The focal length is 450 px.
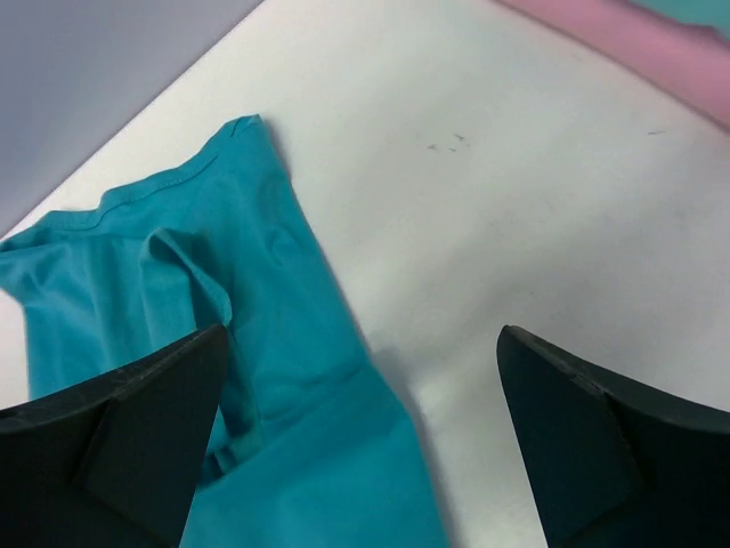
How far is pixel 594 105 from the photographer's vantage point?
0.253 meters

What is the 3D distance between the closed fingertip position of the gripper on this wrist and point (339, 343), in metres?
0.119

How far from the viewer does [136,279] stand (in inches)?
11.91

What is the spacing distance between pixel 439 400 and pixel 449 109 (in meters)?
0.174

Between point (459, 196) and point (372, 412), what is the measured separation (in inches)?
5.32

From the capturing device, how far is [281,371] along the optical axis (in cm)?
27.1

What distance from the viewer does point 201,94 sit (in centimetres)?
32.6

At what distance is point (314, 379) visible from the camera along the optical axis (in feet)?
0.872

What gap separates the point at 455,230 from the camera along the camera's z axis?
26.4 centimetres

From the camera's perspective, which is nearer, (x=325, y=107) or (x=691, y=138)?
(x=691, y=138)

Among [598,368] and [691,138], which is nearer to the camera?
[598,368]

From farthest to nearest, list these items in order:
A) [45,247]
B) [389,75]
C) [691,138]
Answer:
[45,247] → [389,75] → [691,138]

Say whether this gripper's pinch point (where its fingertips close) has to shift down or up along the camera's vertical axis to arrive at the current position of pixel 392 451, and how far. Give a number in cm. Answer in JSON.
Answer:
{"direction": "down", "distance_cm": 8.1}

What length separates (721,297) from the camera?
0.224 metres

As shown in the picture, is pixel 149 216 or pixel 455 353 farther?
pixel 149 216

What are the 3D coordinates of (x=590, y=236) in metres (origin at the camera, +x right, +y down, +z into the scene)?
(0.125, -0.019, 0.244)

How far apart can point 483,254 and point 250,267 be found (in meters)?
0.143

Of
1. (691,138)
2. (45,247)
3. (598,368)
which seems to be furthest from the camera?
(45,247)

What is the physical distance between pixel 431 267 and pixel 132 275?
202 millimetres

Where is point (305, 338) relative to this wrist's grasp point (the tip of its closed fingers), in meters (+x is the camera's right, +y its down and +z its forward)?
(-0.032, 0.021, 0.121)

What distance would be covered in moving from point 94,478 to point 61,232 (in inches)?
12.36

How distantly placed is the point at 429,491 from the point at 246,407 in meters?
0.116

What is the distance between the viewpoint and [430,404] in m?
0.253

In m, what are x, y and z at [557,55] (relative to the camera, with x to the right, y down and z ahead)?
(0.115, -0.128, 0.263)

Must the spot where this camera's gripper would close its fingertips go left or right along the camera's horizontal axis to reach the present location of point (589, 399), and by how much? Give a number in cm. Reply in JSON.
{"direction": "right", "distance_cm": 4.6}

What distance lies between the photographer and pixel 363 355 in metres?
0.264

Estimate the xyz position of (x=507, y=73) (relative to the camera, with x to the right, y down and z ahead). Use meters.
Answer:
(0.087, -0.120, 0.269)
